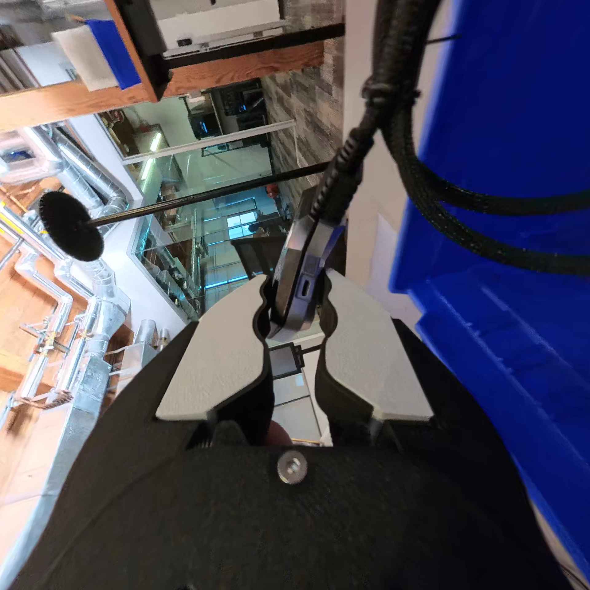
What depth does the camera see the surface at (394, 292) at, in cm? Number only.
17.6
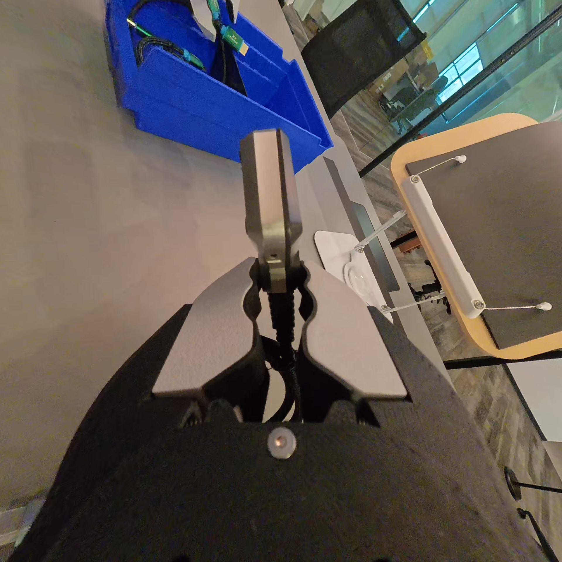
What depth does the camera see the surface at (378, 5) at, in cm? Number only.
101.5
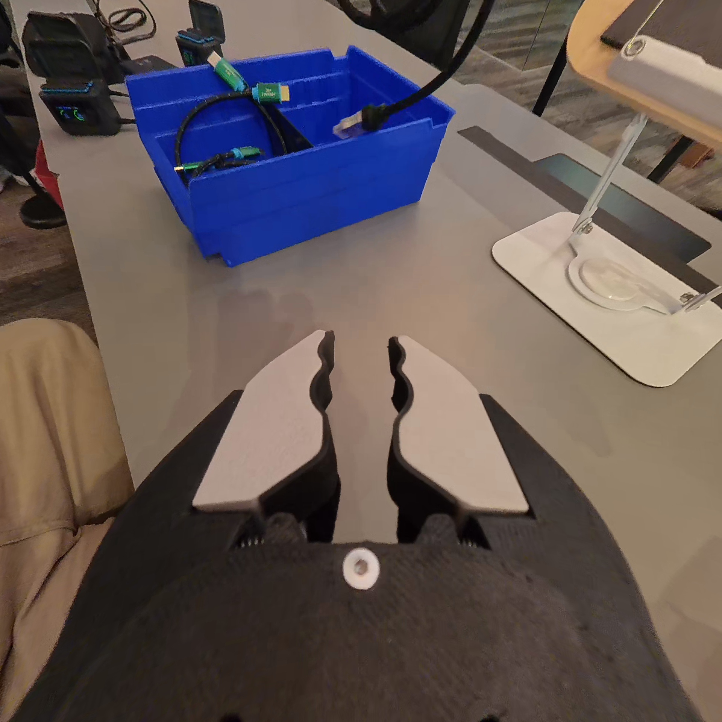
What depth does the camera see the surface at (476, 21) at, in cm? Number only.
18.8
